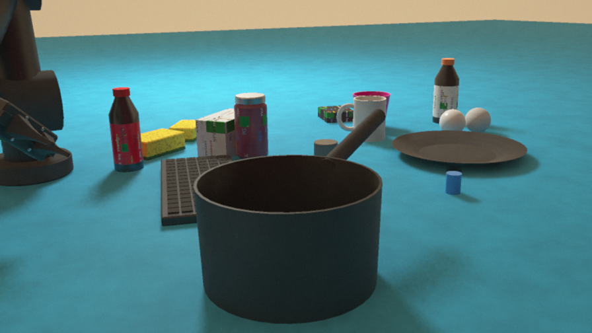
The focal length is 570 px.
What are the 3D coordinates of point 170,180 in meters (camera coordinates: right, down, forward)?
(-0.206, 0.023, 0.930)

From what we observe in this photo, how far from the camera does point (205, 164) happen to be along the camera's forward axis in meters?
1.02

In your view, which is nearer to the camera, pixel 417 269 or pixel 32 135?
pixel 417 269

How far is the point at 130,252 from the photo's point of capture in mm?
710

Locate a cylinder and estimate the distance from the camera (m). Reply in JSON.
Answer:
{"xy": [453, 182], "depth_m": 0.887}

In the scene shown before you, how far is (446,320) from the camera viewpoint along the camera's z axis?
0.55m

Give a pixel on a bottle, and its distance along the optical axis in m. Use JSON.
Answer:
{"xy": [445, 89], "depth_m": 1.354}

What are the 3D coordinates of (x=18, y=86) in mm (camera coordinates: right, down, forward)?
(-465, -133, 950)

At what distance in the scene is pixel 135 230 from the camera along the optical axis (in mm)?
775

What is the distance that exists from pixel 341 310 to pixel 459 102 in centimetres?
122.4

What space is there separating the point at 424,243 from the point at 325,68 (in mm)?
1835

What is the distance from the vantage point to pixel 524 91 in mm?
1817

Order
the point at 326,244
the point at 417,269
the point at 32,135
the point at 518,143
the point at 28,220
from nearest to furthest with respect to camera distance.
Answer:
the point at 326,244 < the point at 417,269 < the point at 32,135 < the point at 28,220 < the point at 518,143

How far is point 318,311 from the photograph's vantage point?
0.55 meters

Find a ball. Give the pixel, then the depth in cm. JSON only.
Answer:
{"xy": [478, 119], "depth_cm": 125.5}

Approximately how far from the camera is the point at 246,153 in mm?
1093

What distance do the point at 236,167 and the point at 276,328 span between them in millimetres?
214

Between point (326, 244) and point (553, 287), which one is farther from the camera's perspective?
point (553, 287)

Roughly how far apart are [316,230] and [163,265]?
23.8 cm

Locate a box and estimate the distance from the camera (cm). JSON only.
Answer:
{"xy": [331, 113], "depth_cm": 140.5}

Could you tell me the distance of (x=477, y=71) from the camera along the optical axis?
2295mm
